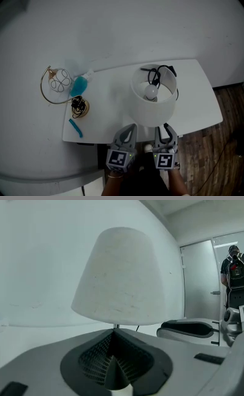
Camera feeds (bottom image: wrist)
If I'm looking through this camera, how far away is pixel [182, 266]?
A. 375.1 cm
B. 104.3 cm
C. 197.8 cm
C.
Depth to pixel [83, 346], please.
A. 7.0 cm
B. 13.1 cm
A.
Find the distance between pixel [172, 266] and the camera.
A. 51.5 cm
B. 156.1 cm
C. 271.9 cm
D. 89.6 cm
B.
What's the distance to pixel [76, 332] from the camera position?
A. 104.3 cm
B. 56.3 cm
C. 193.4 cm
B.
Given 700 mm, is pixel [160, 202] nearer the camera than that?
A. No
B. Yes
A.
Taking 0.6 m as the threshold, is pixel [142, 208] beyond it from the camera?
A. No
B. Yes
B.
